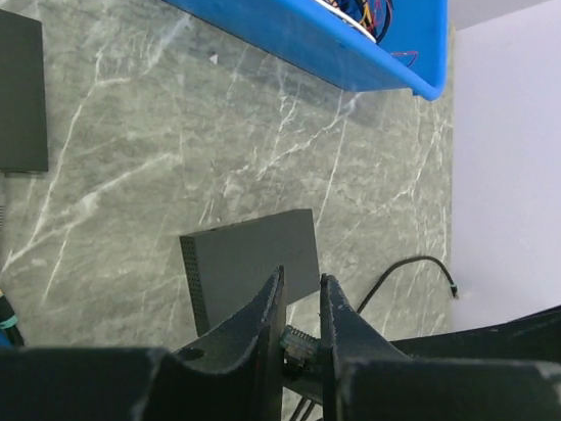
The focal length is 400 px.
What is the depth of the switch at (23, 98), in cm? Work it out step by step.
Physical size ~ 9.9 cm
Opposite edges: (23, 16), (23, 172)
Size in pixels = 172 - 16 = 156 px
Distance = focal length * physical size / size in pixels = 400 * 9.9 / 156 = 25.4 cm
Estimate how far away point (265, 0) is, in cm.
32.1
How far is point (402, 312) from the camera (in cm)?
69.3
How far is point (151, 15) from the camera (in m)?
0.34
